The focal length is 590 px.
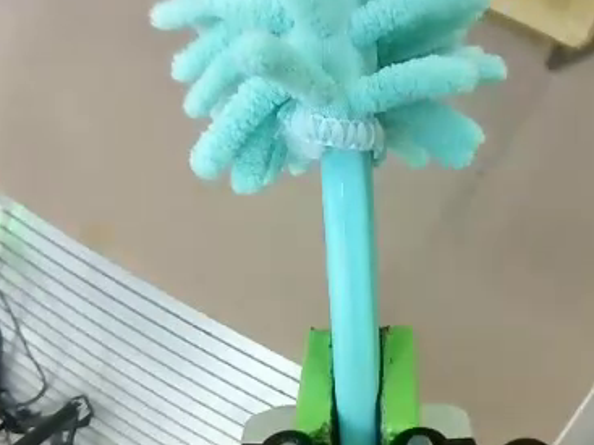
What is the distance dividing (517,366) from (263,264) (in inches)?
11.71

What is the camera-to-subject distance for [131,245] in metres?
0.69

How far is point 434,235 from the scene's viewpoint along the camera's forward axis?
0.58 meters

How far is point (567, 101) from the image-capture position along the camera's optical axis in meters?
0.52

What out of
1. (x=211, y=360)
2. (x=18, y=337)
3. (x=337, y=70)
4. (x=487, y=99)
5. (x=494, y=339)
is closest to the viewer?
(x=337, y=70)

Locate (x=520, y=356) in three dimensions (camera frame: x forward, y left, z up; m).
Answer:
(0.580, -0.234, -0.144)

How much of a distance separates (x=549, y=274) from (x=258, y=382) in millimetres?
460

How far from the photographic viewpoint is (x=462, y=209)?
1.864 feet

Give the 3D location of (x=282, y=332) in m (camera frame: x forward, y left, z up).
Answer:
(0.654, 0.017, -0.124)

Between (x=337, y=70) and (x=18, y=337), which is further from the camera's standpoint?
(x=18, y=337)

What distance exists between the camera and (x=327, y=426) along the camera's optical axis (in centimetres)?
12.8

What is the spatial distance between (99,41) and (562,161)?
21.00 inches

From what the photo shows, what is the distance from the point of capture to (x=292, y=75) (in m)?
0.11

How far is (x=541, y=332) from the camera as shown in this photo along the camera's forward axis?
568 millimetres

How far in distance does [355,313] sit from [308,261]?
500mm

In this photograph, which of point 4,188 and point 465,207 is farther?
point 4,188

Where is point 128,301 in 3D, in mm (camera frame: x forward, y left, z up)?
(880, 261, -122)

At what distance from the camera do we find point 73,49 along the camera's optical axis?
0.67 metres

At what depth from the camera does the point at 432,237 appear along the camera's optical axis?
582 mm

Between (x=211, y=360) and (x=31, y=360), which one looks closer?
(x=211, y=360)

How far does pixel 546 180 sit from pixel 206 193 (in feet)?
1.18

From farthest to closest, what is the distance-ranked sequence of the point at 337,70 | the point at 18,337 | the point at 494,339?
the point at 18,337, the point at 494,339, the point at 337,70

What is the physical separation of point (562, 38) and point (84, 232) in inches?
23.03
